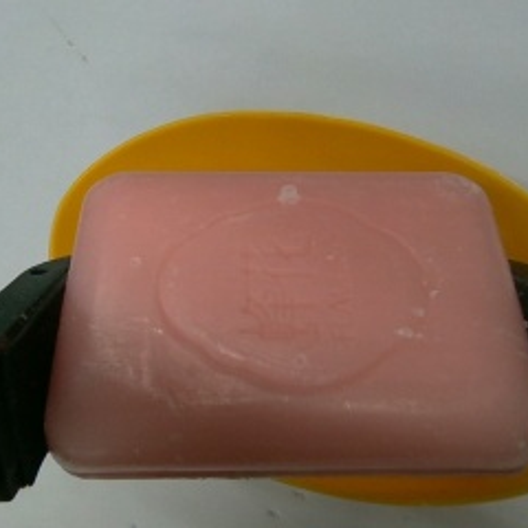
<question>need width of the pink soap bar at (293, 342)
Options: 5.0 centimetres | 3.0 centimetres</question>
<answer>5.0 centimetres</answer>
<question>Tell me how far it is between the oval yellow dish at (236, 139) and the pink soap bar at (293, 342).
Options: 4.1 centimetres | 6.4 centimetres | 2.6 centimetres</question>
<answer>6.4 centimetres</answer>
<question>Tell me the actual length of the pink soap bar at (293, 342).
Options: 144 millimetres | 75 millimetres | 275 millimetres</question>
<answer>75 millimetres</answer>
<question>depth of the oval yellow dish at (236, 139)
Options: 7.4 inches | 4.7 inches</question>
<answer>4.7 inches</answer>
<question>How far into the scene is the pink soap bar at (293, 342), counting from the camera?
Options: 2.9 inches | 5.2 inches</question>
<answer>2.9 inches</answer>
